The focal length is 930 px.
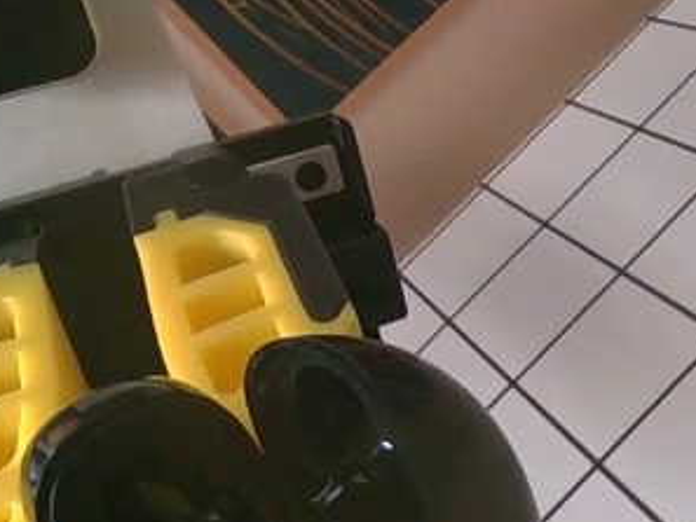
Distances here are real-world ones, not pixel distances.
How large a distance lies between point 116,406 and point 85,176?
0.098 m

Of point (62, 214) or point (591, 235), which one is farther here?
point (591, 235)

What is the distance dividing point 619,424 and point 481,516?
44.5 centimetres

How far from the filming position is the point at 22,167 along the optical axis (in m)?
0.178

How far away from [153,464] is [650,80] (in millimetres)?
674

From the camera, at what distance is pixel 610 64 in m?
0.751

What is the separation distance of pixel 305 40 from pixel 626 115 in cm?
26.0

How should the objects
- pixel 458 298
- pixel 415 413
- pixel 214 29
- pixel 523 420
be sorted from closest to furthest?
pixel 415 413
pixel 523 420
pixel 458 298
pixel 214 29

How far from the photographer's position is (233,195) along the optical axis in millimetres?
151

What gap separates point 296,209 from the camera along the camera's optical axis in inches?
5.73

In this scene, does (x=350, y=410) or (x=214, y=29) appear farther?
(x=214, y=29)

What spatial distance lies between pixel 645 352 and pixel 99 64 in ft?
1.376

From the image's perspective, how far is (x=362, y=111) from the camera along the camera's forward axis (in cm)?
78.0

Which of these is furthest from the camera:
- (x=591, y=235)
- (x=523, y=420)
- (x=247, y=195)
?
(x=591, y=235)

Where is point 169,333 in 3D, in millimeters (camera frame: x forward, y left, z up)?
(130, 24, -10)

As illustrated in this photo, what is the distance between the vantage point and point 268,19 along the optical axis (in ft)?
2.418

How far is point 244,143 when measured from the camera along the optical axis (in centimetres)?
18.1

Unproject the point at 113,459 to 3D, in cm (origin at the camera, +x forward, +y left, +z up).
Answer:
(9.1, 2.2, -1.9)

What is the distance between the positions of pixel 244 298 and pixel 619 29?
0.732m

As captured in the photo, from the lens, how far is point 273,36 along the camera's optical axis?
0.742m

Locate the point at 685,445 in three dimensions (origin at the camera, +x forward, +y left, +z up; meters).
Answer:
(0.460, -0.175, -0.096)

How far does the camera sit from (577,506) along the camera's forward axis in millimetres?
484

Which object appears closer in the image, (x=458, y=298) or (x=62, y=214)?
(x=62, y=214)
